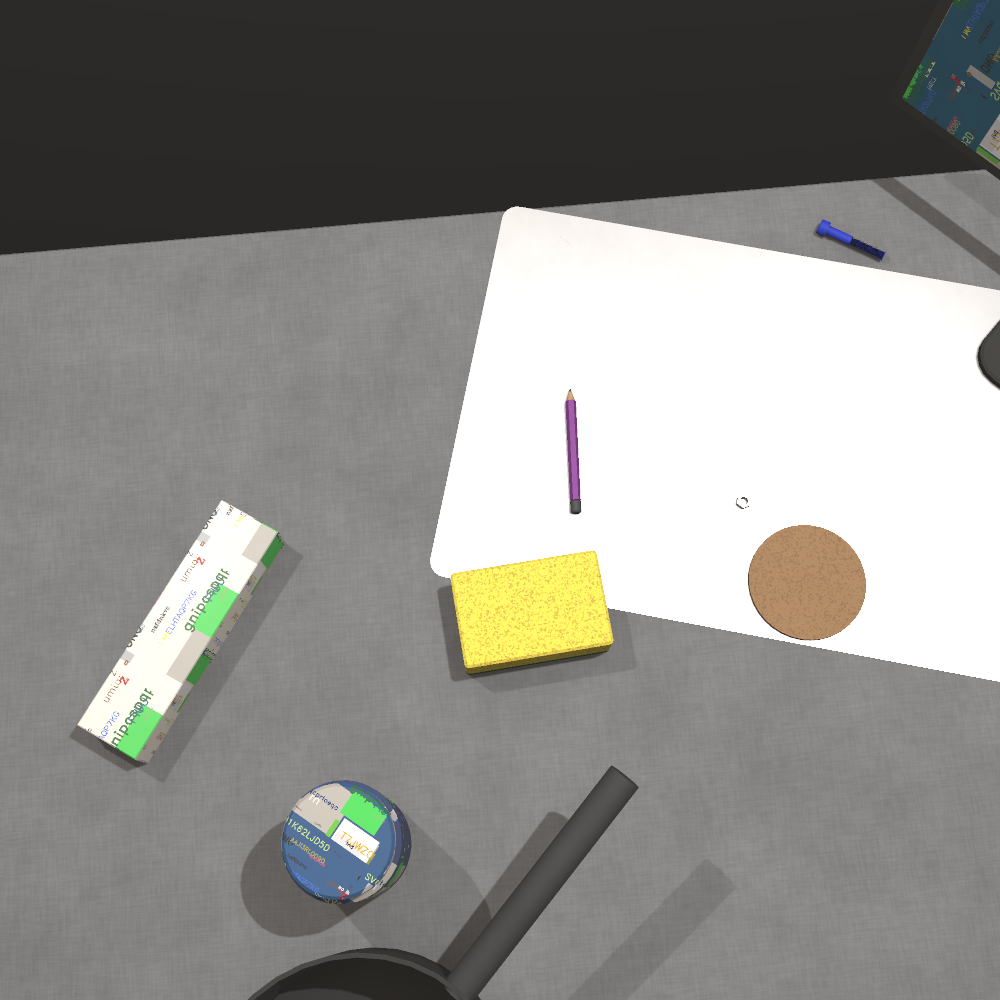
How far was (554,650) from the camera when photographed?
959 millimetres

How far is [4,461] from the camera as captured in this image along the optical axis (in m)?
1.04

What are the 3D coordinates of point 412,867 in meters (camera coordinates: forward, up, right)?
(0.956, -0.264, -0.063)

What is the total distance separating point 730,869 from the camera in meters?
0.96

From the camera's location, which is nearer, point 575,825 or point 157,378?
point 575,825

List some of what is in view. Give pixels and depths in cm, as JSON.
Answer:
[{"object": "sponge", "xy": [531, 612], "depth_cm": 96.6}, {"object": "box", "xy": [182, 633], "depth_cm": 96.4}]

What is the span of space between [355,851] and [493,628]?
0.655 ft

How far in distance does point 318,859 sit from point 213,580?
0.24 metres

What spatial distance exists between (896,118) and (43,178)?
0.98 meters

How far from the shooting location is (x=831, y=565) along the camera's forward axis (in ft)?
3.32

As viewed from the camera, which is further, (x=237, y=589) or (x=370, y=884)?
(x=237, y=589)

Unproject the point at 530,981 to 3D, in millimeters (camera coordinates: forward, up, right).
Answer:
(936, -338, 21)

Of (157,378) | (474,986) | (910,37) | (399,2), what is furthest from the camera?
(910,37)

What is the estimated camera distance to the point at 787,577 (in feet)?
3.31

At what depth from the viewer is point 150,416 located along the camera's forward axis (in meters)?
1.05

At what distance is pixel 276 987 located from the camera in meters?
0.87

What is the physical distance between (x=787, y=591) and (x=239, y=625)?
1.357 ft

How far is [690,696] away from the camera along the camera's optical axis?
0.99 metres
